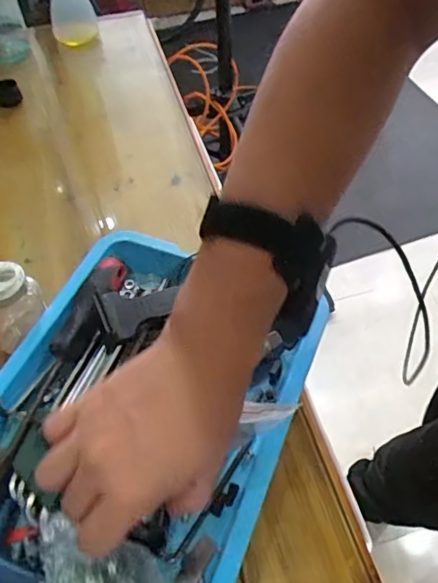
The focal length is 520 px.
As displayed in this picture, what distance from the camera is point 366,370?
1.287 meters

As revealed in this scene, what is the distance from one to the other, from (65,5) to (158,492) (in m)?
0.823

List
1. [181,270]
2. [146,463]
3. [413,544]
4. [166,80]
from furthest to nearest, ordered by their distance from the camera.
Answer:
[413,544], [166,80], [181,270], [146,463]

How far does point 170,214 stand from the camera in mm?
580

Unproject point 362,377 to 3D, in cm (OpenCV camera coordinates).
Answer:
(35.4, 21.3, 128.4)

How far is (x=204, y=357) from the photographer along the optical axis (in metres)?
0.279

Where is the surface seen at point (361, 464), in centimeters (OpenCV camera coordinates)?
(27.6, 33.6, 100.9)

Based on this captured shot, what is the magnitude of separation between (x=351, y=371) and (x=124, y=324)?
0.973 m

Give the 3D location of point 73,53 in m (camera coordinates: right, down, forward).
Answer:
(-0.224, -0.367, 0.797)

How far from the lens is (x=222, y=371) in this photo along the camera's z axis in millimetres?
284

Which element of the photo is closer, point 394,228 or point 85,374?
point 85,374

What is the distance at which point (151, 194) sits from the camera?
597 millimetres

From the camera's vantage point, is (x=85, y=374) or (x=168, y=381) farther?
(x=85, y=374)

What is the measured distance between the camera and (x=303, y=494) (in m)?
0.385

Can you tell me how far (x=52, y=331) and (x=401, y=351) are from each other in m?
1.074

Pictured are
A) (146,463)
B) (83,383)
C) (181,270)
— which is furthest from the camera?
(181,270)

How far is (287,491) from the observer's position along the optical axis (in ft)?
1.263

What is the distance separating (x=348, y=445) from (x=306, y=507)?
3.026ft

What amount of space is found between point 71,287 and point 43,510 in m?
0.182

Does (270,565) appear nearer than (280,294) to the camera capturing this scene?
No

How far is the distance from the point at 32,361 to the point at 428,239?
1.449 meters

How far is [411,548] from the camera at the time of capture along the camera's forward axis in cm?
109.8

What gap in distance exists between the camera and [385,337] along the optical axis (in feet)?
4.270
